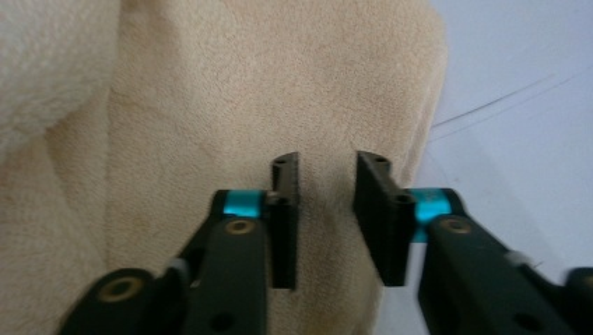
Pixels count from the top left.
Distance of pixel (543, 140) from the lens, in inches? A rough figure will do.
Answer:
5 inches
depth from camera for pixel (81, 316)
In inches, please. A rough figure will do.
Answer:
2 inches
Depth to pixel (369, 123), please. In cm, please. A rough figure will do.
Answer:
10 centimeters
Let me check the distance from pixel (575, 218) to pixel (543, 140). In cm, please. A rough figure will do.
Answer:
3 centimeters
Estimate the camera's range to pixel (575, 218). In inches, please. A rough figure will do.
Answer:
4 inches
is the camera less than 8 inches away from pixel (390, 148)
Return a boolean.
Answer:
true
